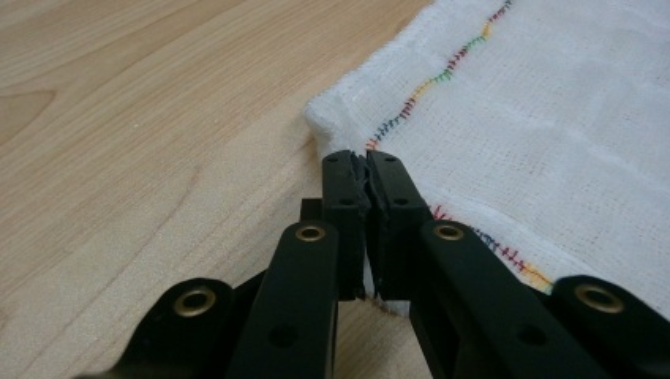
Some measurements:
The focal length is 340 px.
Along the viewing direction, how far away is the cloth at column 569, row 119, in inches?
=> 5.5 inches.
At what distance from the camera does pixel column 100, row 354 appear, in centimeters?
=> 8.9 centimeters.
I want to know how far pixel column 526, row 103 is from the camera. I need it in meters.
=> 0.140 meters.
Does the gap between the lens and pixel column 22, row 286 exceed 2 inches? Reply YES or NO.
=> YES.
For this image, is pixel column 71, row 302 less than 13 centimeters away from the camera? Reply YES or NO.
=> YES.
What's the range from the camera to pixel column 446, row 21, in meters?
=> 0.158 meters.
